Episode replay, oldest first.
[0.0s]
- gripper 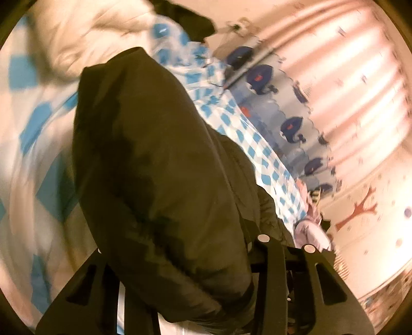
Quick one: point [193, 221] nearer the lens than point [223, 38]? Yep.
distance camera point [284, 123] 104.6 cm.
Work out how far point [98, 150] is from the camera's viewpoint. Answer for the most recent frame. 5.6 cm.
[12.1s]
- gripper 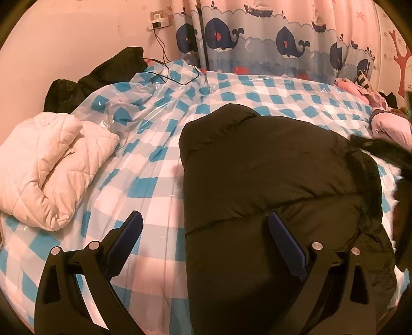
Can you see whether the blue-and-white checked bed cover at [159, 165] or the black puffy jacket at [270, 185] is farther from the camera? The blue-and-white checked bed cover.
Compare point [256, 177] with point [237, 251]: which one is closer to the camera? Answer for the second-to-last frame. Point [237, 251].
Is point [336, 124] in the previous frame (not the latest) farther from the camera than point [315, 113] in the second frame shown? Yep.
